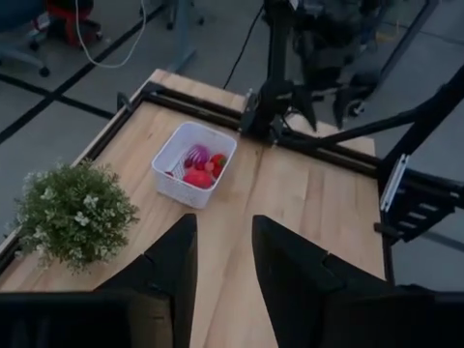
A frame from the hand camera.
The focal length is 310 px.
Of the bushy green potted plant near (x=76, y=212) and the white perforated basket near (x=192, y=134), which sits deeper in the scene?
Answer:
The white perforated basket, it's more distant.
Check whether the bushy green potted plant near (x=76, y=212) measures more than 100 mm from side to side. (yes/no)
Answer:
yes
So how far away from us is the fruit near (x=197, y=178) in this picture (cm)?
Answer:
73.5 cm.
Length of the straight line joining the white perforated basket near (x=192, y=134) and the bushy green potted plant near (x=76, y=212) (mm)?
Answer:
About 419 mm apart.
